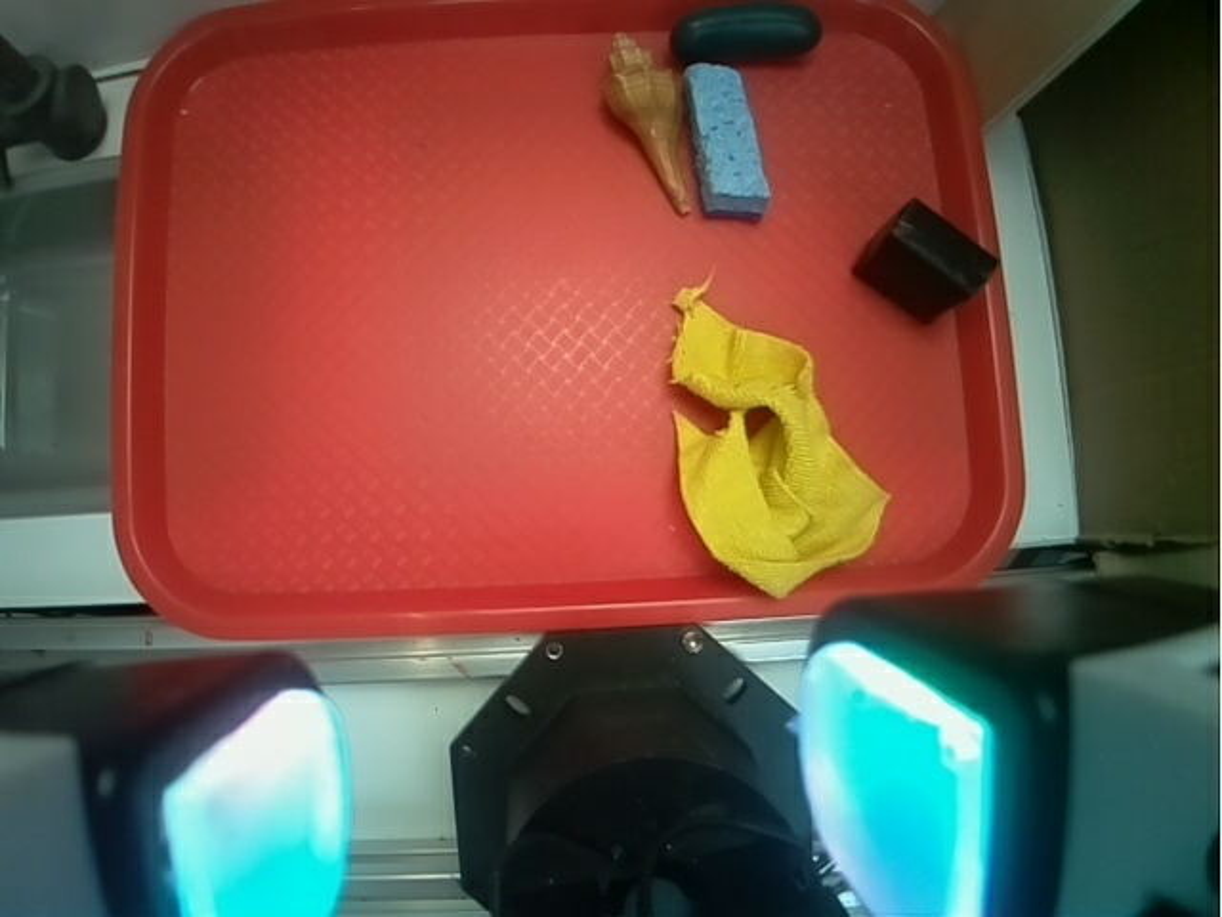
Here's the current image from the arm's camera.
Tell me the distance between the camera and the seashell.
28.6 centimeters

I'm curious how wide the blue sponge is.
2.9 centimeters

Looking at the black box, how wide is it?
4.9 centimeters

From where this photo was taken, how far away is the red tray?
28.9 centimeters

